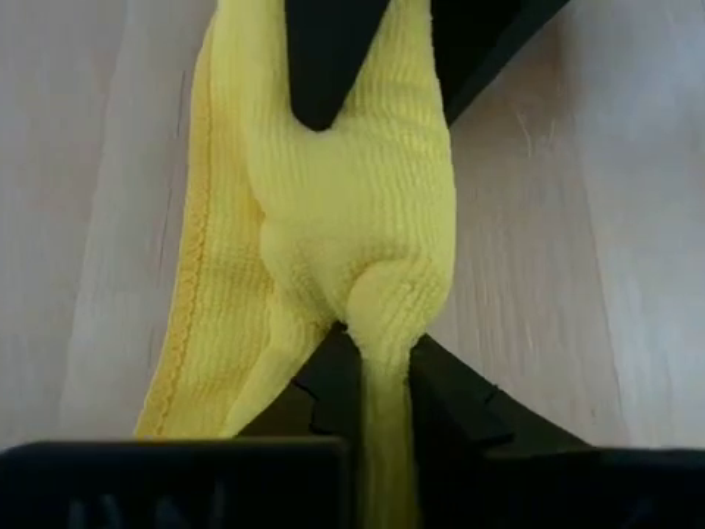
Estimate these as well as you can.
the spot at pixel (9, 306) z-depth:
9.1 cm
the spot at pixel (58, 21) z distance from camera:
10.9 cm
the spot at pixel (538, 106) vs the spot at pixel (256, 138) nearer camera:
the spot at pixel (256, 138)
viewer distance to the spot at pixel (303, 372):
7.9 cm
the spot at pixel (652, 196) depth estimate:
13.8 cm
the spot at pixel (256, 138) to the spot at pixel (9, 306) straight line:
6.2 cm
